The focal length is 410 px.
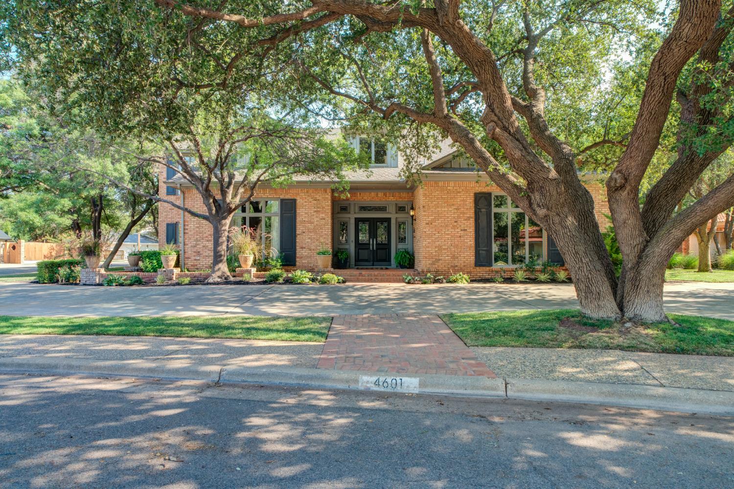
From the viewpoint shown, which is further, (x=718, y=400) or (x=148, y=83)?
(x=148, y=83)

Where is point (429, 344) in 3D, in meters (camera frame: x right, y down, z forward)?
(0.93, 1.48, 6.09)

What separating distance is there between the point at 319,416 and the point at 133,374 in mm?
2700

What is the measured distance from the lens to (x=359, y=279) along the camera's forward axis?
15.2 meters

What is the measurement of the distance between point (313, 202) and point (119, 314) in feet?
29.0

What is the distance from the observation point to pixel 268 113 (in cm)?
1281

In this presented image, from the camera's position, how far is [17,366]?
17.2 feet

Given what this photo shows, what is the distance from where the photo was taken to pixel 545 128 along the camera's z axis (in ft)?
24.3

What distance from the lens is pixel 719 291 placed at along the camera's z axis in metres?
11.8

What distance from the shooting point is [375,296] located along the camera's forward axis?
37.1 ft

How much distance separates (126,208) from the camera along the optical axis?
2355cm

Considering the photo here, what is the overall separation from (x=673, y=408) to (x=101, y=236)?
19.2m

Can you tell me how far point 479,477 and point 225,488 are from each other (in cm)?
167

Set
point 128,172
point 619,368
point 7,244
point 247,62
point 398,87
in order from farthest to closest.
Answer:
point 7,244 → point 128,172 → point 398,87 → point 247,62 → point 619,368

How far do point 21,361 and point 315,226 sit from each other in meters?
11.4

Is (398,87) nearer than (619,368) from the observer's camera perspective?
No

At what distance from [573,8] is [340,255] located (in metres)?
11.6

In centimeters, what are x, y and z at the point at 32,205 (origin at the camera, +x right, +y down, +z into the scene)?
(-1661, -192, 2045)

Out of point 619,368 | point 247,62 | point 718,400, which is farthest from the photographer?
point 247,62

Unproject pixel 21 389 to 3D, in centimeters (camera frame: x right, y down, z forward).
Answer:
(-373, 157, 444)

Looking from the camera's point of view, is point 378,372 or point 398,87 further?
point 398,87

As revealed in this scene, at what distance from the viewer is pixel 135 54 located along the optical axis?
6.93 meters

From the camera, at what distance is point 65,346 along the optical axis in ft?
19.4
